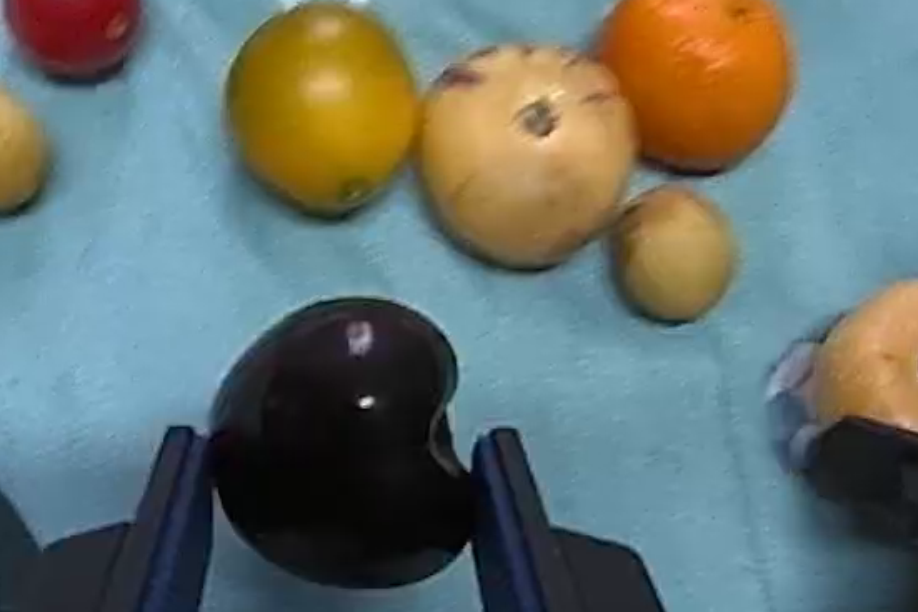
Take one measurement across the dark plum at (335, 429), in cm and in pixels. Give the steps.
Physical size ≈ 3.5 cm
Opposite edges: (315, 302), (362, 588)
Size in the image = √((362 − 315)² + (588 − 302)²) = 290 px
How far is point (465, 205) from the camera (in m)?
0.195
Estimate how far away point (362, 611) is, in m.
0.175
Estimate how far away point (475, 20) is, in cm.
23.3
